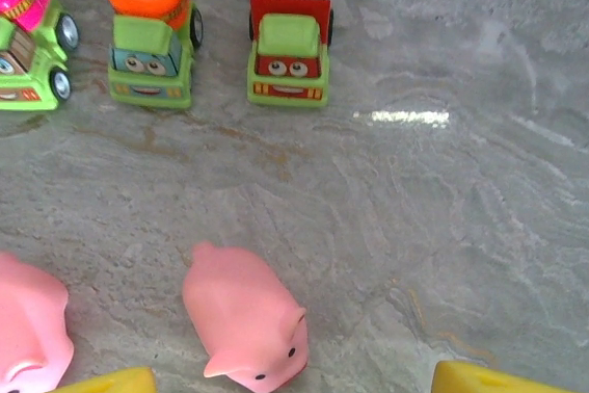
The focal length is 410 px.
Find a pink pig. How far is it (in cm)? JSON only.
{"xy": [247, 318], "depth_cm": 11.7}
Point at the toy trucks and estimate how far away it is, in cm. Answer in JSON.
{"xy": [149, 58], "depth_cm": 13.5}
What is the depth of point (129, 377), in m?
0.084
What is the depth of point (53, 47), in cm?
15.1
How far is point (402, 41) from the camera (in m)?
0.163
